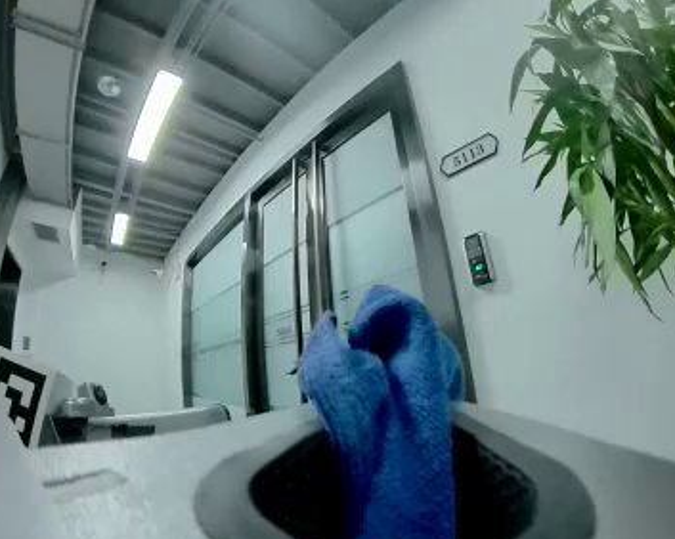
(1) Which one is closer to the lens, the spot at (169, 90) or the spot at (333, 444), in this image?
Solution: The spot at (333, 444).
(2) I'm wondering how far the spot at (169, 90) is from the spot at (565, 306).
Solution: Around 2.80m.
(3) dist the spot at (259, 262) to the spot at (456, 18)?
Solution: Around 2.21m.
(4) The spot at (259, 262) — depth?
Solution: Around 2.43m.
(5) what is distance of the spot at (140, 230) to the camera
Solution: Around 4.53m.
